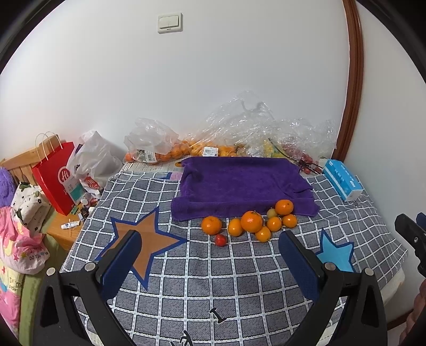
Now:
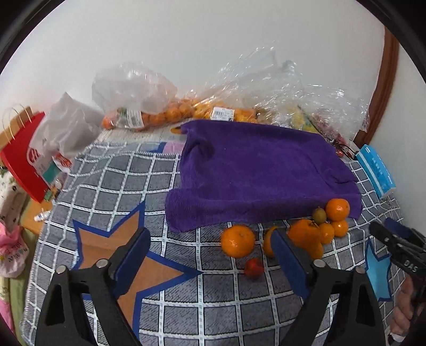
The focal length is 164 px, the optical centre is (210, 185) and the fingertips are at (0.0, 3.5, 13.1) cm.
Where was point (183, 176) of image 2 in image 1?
[181, 192]
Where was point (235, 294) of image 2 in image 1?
[208, 254]
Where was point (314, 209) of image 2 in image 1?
[268, 210]
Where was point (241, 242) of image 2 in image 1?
[211, 224]
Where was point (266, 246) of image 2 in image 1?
[230, 230]
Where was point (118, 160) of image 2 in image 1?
[141, 183]
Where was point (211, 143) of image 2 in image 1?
[201, 172]
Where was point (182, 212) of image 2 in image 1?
[180, 210]
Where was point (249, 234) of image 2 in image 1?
[217, 220]
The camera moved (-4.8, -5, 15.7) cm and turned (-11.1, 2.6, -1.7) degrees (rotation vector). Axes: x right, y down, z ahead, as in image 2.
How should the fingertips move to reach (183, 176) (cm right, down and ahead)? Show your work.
In image 1: (181, 192)
Lens distortion: small
With the camera's turn undone = (181, 192) rotated by (11.1, -2.6, 1.7) degrees = (173, 159)
Shift in y = 159 − 176 = -17 px
Pixels from centre = 159 − 185 = -26 px
Depth = (focal length × move down − pixels from centre × move ahead) ÷ shift = (164 × (-5) − (-26) × 15.7) ÷ (-17) = (-820 − (-408.2)) ÷ (-17) = -411.8 ÷ (-17) = 24.2 cm
Right of the camera ≈ -4.1 cm
Down from the camera ≈ -1.2 cm
Offset = (right, down, depth) − fingertips = (-4.1, -1.2, 24.2) − (0.0, 3.5, 13.1) = (-4.1, -4.7, 11.1) cm
Between the fingers? no
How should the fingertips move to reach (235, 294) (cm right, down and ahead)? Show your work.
In image 1: (208, 254)
Lens distortion: too large to triangulate
Estimated depth ≈ 15.1 cm
Right of the camera ≈ 2.8 cm
Down from the camera ≈ 12.1 cm
Offset = (right, down, depth) − fingertips = (2.8, 12.1, 15.1) − (0.0, 3.5, 13.1) = (2.8, 8.6, 2.0) cm
Between the fingers? no
